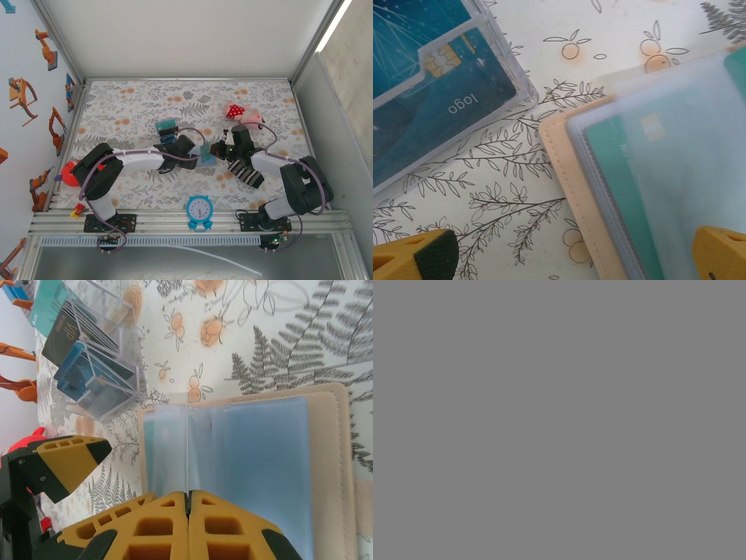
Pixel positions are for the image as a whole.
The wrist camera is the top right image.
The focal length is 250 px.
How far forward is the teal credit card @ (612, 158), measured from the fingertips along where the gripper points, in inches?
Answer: 0.9 inches
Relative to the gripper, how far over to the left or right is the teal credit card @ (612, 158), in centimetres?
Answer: 1.6 centimetres to the right
